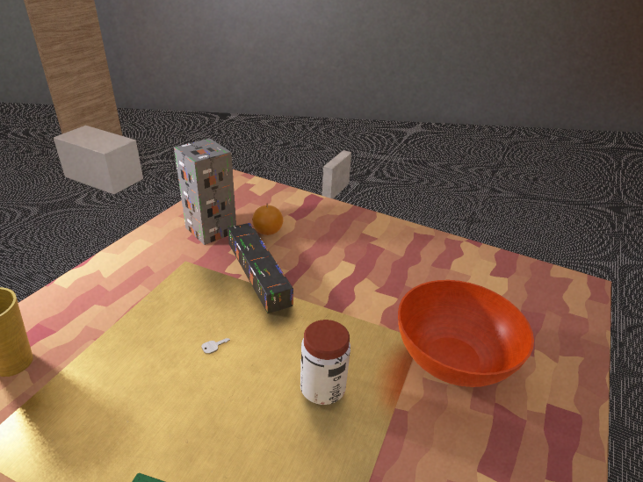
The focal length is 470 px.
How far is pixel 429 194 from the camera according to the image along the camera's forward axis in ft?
9.254

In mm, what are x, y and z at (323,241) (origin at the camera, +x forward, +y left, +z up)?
(925, -4, -2)

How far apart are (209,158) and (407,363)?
47.0cm

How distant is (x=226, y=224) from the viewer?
90.8 centimetres

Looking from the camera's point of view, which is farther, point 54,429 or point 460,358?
point 460,358

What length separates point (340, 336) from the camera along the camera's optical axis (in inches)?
22.78

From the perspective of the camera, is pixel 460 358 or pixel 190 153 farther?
pixel 190 153

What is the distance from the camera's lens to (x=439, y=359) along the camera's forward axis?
68.5cm

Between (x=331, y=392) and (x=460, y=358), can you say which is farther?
(x=460, y=358)

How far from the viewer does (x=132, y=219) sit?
245.3 cm

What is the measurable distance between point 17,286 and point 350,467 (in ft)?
6.420

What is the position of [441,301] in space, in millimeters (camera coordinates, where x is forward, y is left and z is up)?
(735, -187, -95)

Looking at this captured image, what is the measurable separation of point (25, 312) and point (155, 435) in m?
0.331

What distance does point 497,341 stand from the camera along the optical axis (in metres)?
0.695

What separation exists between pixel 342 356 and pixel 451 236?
47.9 cm

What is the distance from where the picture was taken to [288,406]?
0.612 metres

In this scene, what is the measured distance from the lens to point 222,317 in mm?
740

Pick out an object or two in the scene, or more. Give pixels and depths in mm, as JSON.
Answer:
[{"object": "box", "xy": [261, 268], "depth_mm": 783}, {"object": "key", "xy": [213, 346], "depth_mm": 686}, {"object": "jar", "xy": [324, 362], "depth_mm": 567}]
